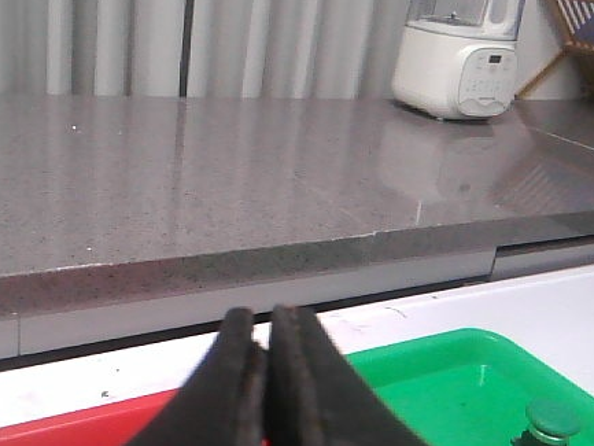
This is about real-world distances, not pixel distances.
Point column 265, row 50 from point column 187, row 354, distance?
Answer:
About 81.9cm
What's the camera depth reading for point column 187, row 354?
Answer:
About 65.4cm
Distance of point column 174, row 431 from the lens?
Answer:
About 7.8cm
How far does the camera sit from point column 528, row 125?
Answer:
About 142.6cm
Let me know the depth of point column 34, row 179.
Answer:
About 76.4cm
what depth is point column 454, row 376 at
Answer:
About 67.9cm
For this image, determine the depth of point column 265, row 50.
Answer:
About 132.3cm
